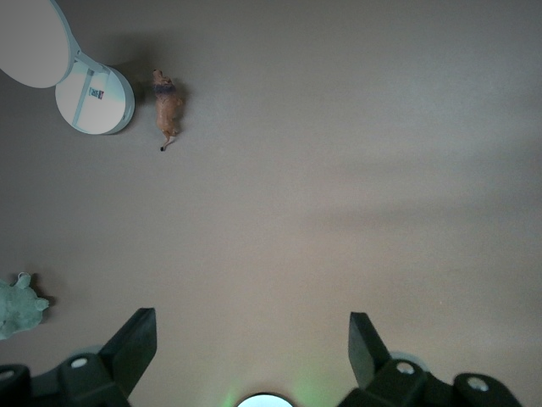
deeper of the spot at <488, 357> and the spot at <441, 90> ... the spot at <488, 357>
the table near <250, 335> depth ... 669 mm
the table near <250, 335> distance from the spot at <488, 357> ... 497 mm
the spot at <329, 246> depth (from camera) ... 627 mm
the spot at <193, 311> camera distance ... 658 mm
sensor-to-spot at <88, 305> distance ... 657 mm
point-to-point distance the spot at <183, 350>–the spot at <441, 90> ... 702 mm
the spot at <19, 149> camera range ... 590 mm
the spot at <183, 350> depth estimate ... 678 mm
